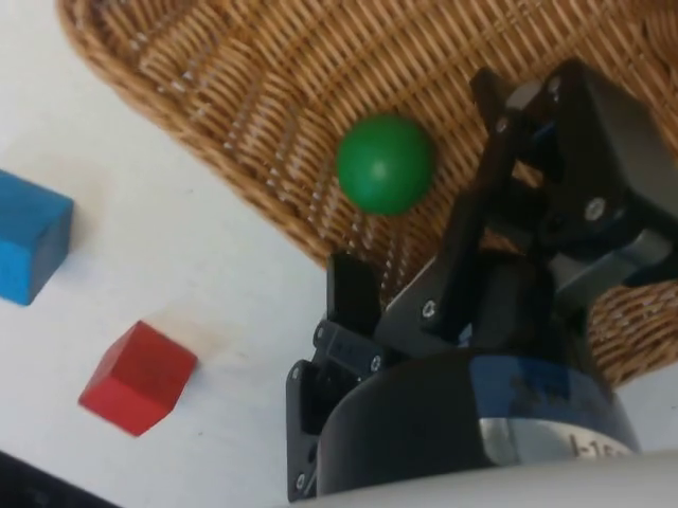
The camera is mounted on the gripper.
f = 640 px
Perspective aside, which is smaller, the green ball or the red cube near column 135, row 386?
The green ball.

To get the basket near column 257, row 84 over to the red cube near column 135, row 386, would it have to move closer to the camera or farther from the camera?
Farther.

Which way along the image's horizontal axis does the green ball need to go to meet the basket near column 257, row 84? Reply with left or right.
Left.

